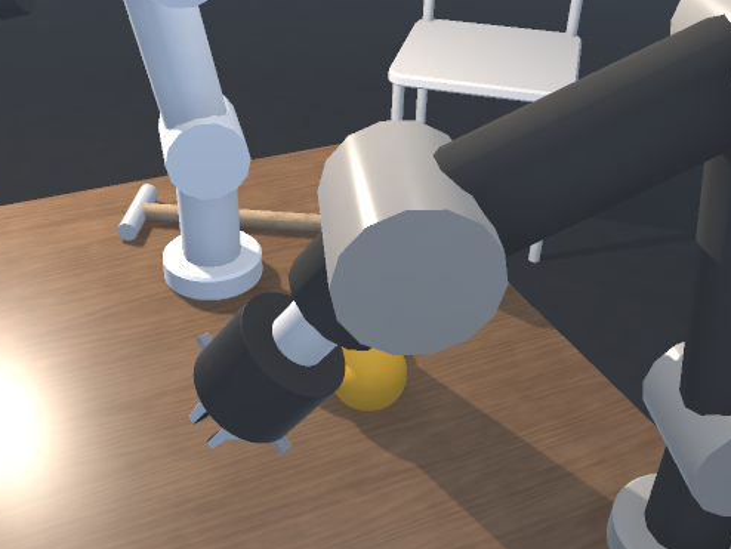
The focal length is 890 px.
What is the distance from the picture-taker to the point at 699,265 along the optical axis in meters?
0.622

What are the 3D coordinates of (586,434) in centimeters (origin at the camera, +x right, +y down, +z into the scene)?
(23.1, 16.7, 92.6)

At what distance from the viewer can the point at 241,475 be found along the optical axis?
2.831 ft

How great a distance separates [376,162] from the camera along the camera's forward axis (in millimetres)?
513

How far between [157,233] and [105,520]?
50.0 centimetres

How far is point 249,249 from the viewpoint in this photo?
113.1 cm

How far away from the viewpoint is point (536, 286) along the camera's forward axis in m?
2.203

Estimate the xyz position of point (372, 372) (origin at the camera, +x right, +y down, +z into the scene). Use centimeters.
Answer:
(0.7, 9.9, 89.8)

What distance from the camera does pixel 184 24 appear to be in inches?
36.45

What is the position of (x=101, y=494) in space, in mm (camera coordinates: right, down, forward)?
(-251, 209, 837)

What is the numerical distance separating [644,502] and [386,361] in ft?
0.914

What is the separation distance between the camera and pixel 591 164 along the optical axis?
49.8cm

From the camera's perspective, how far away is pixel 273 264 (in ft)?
3.831

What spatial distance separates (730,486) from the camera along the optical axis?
67.8 centimetres
